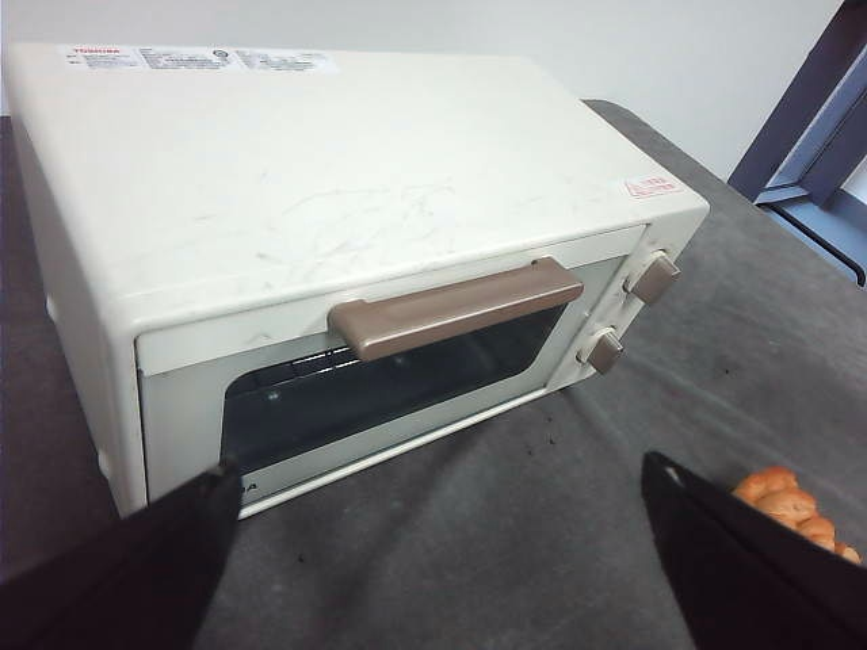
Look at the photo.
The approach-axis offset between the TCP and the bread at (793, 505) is 26.7 centimetres.
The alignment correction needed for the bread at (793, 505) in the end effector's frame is 25.0 centimetres right and 20.7 centimetres down.
